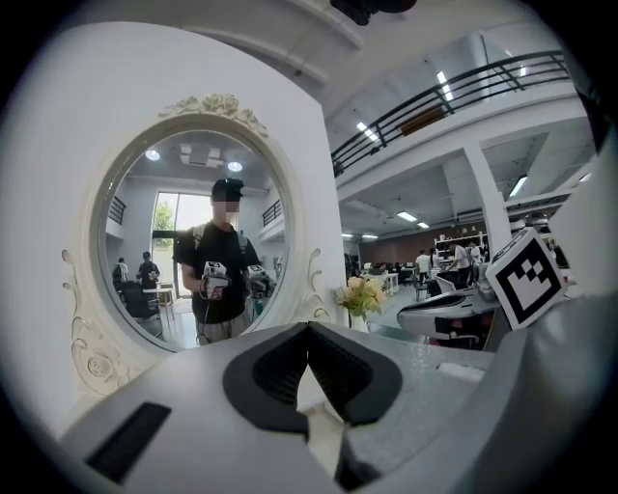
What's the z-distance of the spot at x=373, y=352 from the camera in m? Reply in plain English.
Looks like 0.059 m.

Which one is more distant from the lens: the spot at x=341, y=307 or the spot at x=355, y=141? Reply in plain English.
The spot at x=355, y=141, by depth.

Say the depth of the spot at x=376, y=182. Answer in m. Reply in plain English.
Approximately 2.140 m.

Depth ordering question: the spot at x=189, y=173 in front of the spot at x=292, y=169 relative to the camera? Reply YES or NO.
YES

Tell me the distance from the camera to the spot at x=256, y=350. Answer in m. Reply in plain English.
It's 0.063 m away.

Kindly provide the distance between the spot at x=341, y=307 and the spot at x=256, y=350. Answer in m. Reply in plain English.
About 0.455 m.

